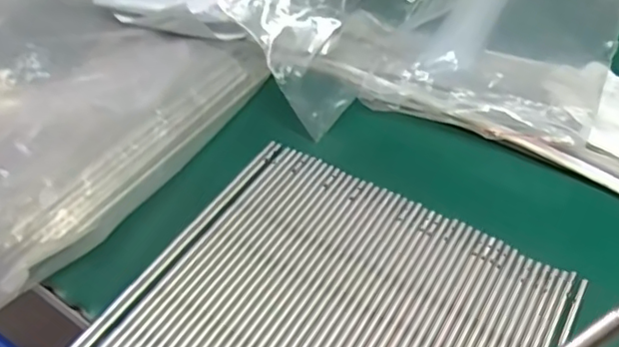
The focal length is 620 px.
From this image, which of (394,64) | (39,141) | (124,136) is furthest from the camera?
(394,64)

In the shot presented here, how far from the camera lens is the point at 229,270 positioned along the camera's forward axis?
1.471 feet

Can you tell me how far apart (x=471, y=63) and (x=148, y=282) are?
1.087 feet

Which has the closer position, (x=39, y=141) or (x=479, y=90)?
(x=39, y=141)

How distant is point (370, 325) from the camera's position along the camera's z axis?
0.44m

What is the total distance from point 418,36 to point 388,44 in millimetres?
38

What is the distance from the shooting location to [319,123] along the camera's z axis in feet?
1.75

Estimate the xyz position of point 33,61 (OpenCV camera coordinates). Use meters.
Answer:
(-0.214, -0.087, 0.502)

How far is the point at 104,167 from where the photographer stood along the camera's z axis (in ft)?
1.57

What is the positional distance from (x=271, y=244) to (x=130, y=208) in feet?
0.36

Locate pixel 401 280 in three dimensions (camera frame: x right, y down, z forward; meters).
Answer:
(0.067, 0.077, 0.443)

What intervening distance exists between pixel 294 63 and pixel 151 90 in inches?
4.60

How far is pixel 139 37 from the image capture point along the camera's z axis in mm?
554

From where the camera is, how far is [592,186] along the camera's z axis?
47.6 cm

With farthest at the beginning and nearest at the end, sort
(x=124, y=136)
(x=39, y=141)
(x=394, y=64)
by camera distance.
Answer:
(x=394, y=64) → (x=124, y=136) → (x=39, y=141)

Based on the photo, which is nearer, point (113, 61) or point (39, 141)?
point (39, 141)

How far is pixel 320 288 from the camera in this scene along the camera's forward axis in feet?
1.48

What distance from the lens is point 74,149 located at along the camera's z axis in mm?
460

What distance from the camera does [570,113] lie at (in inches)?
19.25

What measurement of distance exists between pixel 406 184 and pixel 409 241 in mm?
74

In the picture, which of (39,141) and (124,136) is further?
(124,136)

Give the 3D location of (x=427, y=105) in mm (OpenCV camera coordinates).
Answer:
(98, -57, 513)

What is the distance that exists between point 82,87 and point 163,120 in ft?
0.21
